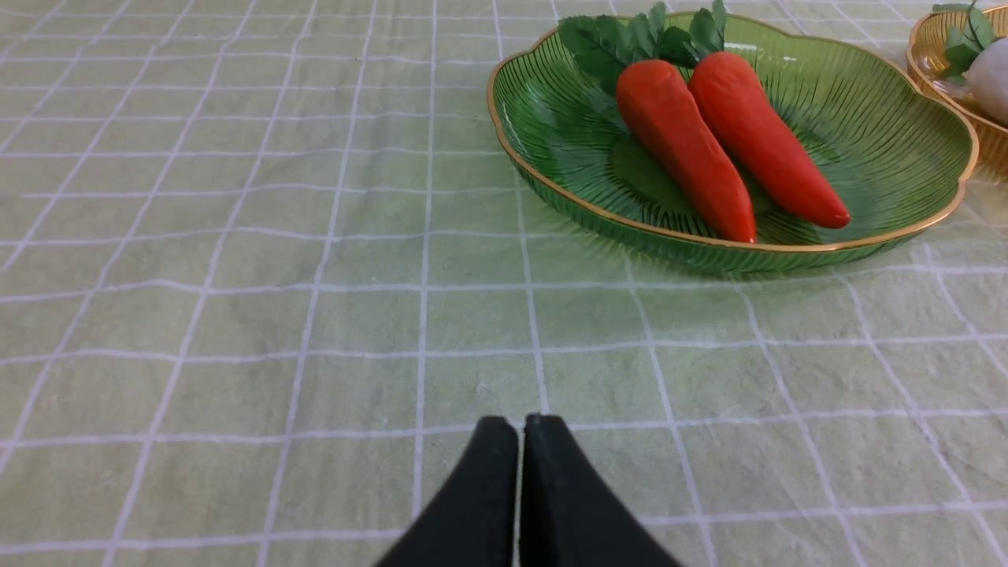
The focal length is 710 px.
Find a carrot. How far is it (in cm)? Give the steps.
Pixel: (659, 113)
Endpoints: (665, 169), (715, 140)
Apparent span = √((715 - 665)² + (169 - 140)²) = 58 px
Actual span ≈ 2.9 cm
Distance from the camera = focal length × actual span / apparent span = 710 × 2.9 / 58 = 35.5 cm
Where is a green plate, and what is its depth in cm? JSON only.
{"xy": [891, 142], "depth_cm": 39.8}
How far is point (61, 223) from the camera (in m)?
0.352
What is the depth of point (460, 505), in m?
0.086
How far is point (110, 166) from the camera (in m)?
0.390
